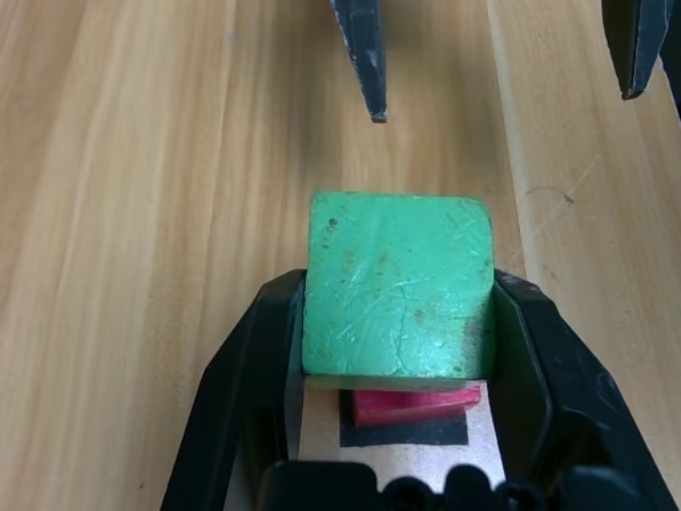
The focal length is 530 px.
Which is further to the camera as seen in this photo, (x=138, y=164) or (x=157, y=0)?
(x=157, y=0)

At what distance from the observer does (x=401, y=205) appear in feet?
0.376

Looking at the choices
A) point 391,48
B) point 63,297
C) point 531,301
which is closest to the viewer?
point 531,301

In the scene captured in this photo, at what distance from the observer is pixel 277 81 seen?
277mm

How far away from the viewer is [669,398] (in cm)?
20.6

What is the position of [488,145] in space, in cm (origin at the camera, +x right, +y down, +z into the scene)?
(7.4, -5.5, 25.9)

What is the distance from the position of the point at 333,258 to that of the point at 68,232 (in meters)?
0.177

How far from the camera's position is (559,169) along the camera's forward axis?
0.253 metres

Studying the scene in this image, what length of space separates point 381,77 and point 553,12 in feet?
0.644

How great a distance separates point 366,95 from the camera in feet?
0.538

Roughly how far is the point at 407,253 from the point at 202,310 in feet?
0.449

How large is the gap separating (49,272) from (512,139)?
22.4 cm

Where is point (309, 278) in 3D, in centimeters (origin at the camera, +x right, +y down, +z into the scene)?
(-0.6, 0.5, 11.0)

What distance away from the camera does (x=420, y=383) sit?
4.48 inches

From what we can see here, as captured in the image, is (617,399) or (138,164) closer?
(617,399)

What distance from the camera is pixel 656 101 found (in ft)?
0.892

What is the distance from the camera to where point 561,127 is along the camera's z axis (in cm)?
26.4

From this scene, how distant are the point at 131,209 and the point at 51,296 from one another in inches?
1.98

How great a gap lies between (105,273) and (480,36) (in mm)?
230

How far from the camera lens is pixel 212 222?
0.242 meters

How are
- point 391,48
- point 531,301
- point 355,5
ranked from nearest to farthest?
point 531,301 < point 355,5 < point 391,48

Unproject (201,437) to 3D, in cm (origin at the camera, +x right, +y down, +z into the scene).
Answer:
(-2.0, 2.6, 7.5)

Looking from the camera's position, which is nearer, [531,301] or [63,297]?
[531,301]
